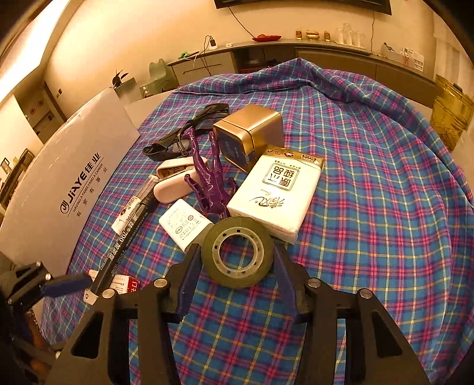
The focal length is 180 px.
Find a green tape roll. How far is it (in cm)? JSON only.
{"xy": [236, 278], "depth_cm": 10.5}
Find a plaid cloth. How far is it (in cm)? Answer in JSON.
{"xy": [389, 222], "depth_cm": 11.2}
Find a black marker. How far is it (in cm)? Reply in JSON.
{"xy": [104, 278], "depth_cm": 11.4}
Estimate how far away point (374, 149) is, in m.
0.16
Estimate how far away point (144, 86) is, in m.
1.49
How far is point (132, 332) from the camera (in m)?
0.10
